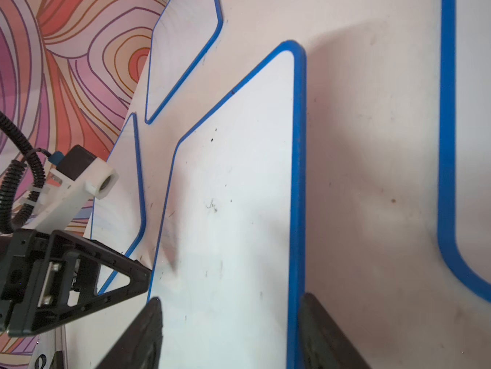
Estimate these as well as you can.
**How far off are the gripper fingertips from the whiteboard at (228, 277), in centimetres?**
7.3 centimetres

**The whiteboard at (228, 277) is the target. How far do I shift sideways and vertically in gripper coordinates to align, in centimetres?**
left by 0.4 centimetres, down by 4.7 centimetres

